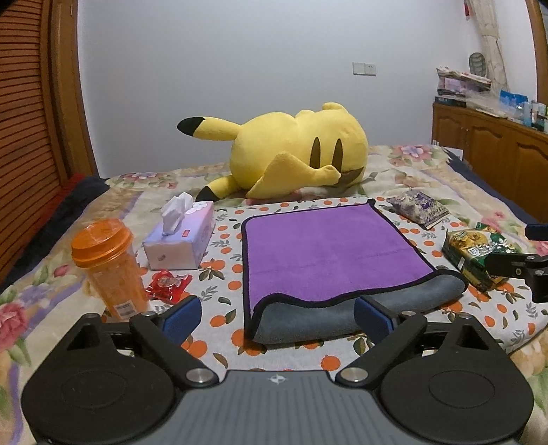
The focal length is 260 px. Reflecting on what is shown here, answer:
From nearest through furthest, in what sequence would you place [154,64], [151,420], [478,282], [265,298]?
[151,420] → [265,298] → [478,282] → [154,64]

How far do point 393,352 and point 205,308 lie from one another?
30.5 centimetres

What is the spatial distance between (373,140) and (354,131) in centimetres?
125.5

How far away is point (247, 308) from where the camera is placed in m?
0.33

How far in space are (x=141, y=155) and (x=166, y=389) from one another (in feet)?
6.31

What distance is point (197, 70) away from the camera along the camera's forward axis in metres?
1.43

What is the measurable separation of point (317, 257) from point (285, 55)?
1534 mm

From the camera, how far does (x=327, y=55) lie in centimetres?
145.3

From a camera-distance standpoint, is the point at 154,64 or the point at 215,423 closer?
the point at 215,423

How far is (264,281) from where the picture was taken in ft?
1.22

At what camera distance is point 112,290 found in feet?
0.85

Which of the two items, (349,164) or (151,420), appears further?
(349,164)

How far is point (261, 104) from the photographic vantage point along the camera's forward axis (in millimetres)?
1587

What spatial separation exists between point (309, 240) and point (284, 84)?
4.675 feet

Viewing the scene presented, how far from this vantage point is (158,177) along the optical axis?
91.6 cm

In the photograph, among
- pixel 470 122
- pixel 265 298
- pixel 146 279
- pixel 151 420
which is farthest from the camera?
pixel 470 122

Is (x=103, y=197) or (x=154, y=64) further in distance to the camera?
(x=154, y=64)

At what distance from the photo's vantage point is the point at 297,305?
0.30 m

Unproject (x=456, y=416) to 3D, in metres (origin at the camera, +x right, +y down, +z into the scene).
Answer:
(0.040, 0.041, 0.034)

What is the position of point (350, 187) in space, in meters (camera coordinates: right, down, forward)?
(0.222, -0.102, 0.738)

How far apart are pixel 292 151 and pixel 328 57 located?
126.5cm

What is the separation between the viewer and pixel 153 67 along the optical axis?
54.34 inches

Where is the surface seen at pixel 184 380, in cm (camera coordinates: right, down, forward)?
(-2.3, 4.0, 5.5)
